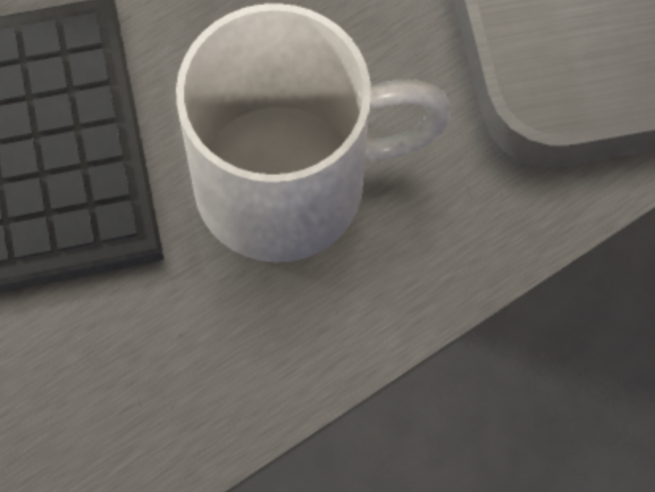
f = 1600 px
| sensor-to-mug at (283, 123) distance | 73.9 centimetres |
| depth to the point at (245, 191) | 64.0 centimetres |
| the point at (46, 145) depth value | 72.0 centimetres |
